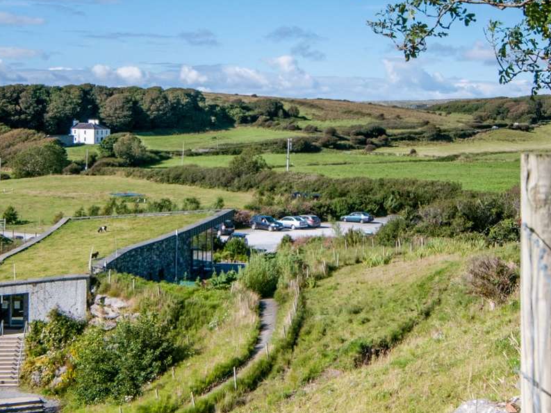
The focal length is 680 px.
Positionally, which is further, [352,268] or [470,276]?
[352,268]

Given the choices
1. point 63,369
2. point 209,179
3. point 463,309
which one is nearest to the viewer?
point 463,309

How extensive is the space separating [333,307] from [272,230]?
24.8m

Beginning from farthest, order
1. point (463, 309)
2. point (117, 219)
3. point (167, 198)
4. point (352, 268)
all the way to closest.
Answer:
point (167, 198)
point (117, 219)
point (352, 268)
point (463, 309)

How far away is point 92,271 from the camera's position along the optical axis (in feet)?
86.1

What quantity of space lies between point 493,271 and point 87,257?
57.1ft

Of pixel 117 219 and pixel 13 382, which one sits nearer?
pixel 13 382

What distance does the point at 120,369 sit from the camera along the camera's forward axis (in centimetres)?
2111

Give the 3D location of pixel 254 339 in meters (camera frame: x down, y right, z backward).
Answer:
(4.34, -0.68, -21.89)

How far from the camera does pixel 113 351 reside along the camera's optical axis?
2148 cm

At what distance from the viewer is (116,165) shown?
7652cm

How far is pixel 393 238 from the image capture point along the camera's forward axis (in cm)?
3995

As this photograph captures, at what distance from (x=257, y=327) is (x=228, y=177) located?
45.5 meters

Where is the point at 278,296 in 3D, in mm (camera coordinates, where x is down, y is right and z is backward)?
(3613, 133, -26919)

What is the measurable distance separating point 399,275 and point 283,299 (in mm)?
4617

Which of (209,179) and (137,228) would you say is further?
(209,179)

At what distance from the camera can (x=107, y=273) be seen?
26.4 metres

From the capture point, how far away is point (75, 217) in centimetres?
3977

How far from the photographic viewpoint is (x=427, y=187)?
176 feet

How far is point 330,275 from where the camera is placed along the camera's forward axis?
3009 centimetres

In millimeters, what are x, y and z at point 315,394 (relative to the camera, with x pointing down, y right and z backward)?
(4193, 877, -14956)

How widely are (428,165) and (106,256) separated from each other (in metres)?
46.8

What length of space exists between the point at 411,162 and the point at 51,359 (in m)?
54.5
